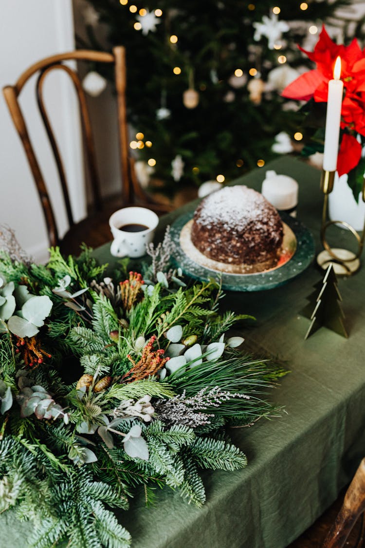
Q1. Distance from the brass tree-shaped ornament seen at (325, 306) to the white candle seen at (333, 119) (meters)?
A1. 0.33 m

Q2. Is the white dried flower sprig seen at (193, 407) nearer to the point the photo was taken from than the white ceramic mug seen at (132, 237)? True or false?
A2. true

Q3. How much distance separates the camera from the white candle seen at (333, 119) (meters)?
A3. 1.39 m

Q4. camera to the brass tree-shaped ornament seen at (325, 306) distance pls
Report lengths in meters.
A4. 1.47 m

